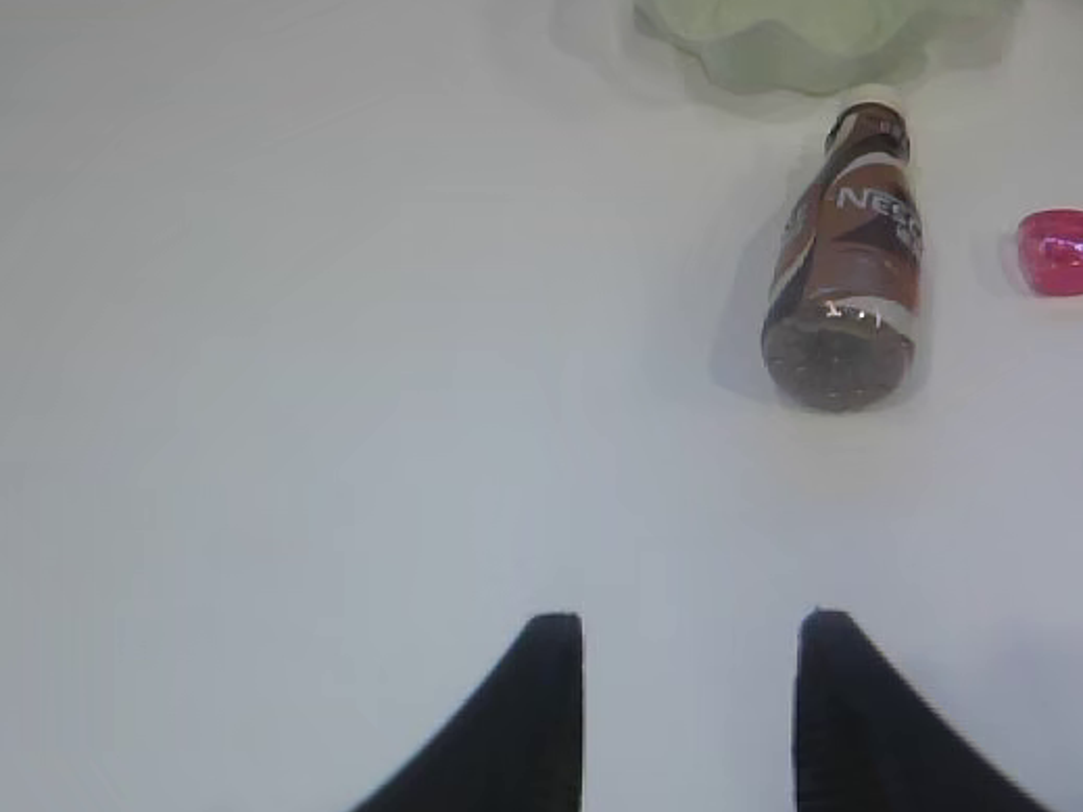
Side to side, the width of the bottle at pixel (x=846, y=266) is about 0.05 meters.
